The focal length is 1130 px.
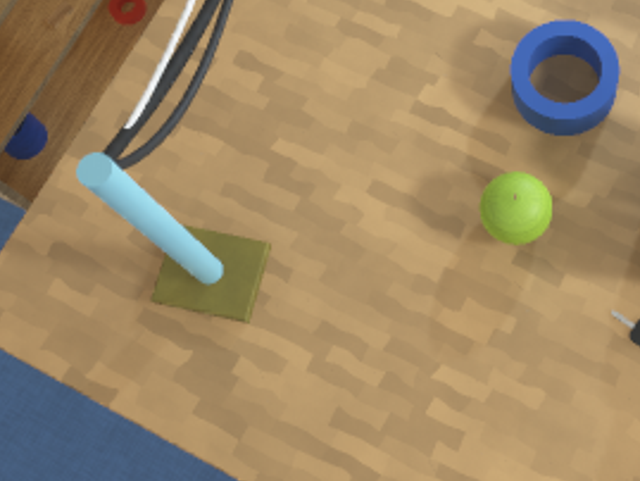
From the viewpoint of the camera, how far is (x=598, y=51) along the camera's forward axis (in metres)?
1.126

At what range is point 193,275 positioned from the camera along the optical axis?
3.732 ft

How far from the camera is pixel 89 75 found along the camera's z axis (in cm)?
212.7

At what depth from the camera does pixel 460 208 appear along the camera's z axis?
1.159m

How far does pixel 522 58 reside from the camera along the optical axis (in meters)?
1.139

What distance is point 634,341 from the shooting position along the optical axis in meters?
1.088
